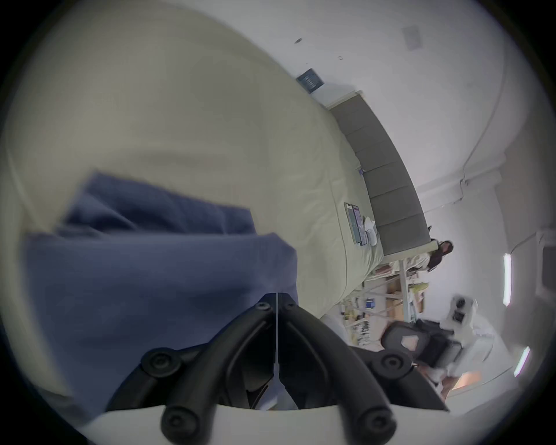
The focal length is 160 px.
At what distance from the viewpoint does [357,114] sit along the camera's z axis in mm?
910

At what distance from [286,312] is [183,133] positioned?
9.70 inches

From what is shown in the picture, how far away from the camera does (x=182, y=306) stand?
110 millimetres

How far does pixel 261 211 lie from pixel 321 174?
31.4cm

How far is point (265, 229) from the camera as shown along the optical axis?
0.824ft

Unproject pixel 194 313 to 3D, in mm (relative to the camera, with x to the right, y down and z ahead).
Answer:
(-72, 77, 115)

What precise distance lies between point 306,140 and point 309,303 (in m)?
0.468

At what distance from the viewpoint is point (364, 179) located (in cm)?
87.7

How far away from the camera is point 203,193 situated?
18.9 centimetres

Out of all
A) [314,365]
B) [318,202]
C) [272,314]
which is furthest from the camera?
[318,202]

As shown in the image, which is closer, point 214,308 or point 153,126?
point 214,308

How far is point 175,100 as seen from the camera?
183mm

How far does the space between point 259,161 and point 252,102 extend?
0.201 meters

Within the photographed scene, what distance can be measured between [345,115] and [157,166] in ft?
4.106

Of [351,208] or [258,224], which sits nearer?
[258,224]

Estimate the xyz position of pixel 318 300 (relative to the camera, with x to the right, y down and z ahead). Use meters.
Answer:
(0.080, 0.152, 0.296)

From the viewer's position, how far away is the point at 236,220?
214 millimetres

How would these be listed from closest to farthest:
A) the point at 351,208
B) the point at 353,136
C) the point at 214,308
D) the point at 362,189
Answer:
the point at 214,308 → the point at 351,208 → the point at 362,189 → the point at 353,136

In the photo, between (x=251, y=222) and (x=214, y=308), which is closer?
(x=214, y=308)

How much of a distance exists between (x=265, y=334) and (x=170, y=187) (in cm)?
17.3

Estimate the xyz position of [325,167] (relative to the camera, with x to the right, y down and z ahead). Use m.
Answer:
(0.163, -0.193, 0.531)

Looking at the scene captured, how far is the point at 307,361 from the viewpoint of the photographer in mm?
54

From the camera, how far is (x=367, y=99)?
3.404 feet
